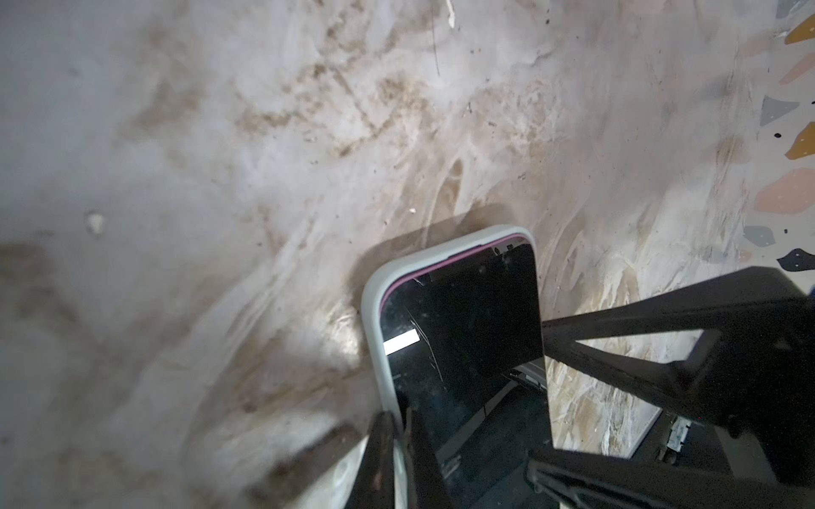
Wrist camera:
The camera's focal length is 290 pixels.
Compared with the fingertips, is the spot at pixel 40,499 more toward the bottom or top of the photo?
bottom
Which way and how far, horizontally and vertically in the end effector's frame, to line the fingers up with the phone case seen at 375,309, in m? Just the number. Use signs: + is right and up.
(-0.007, 0.039)
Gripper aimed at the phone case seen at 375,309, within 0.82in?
no
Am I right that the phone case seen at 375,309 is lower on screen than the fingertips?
no
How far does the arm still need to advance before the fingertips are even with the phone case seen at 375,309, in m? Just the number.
0.009
